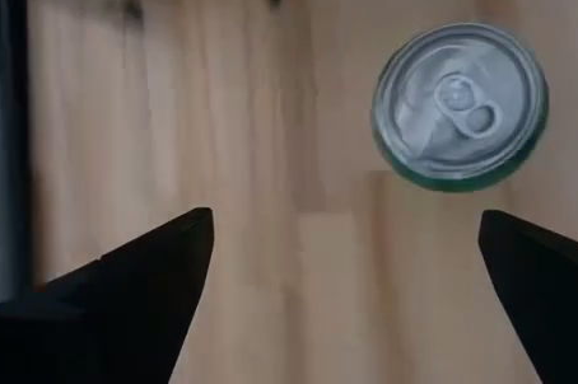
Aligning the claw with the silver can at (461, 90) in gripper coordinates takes 3.9 centimeters to the right and 3.0 centimeters up.
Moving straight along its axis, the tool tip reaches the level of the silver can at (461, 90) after 4.0 centimeters.
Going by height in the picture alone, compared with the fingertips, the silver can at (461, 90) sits higher.
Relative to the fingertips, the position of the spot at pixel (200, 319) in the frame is lower.
